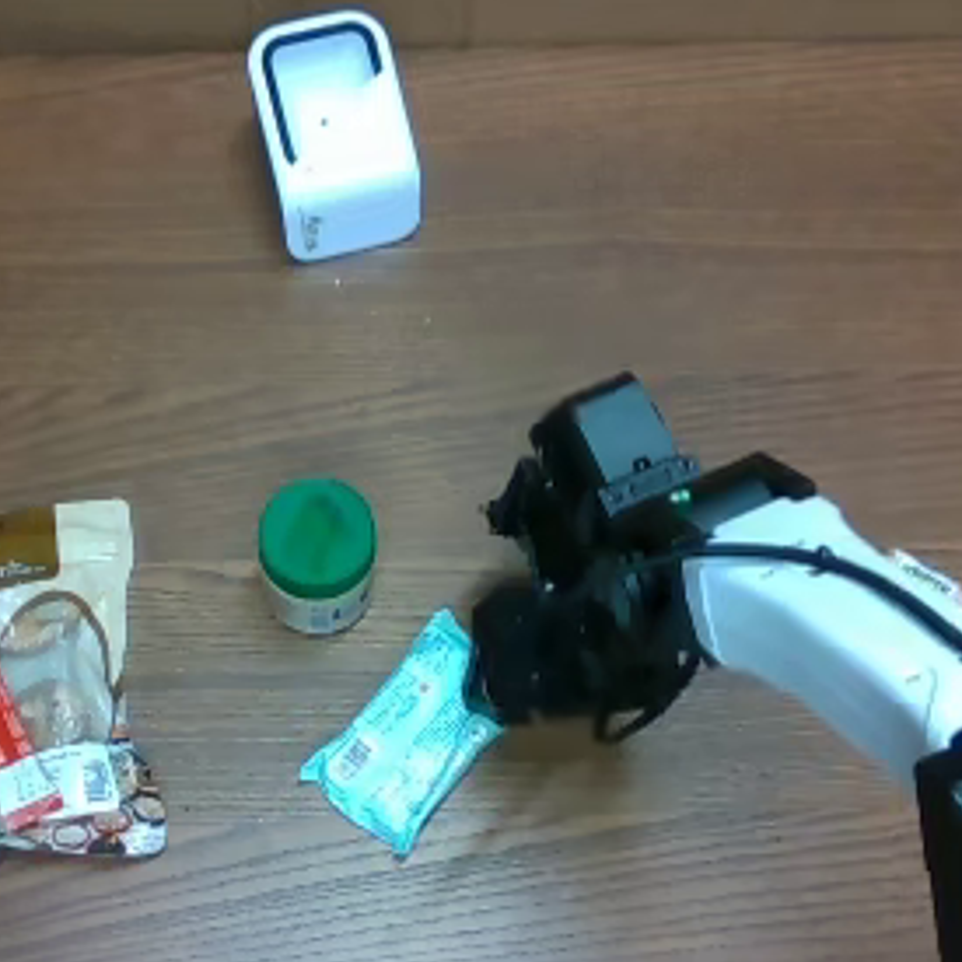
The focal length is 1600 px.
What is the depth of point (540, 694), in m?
0.809
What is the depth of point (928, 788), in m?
0.478
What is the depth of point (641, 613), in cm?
67.8
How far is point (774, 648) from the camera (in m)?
0.608
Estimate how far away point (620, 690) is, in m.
0.826
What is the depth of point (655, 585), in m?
0.665
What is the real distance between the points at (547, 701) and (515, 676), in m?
0.020
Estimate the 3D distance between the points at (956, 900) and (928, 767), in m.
0.046
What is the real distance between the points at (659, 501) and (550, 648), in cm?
15.9
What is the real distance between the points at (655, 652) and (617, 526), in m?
0.089
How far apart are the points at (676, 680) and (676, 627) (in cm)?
17.2
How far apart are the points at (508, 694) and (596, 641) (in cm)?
5.8
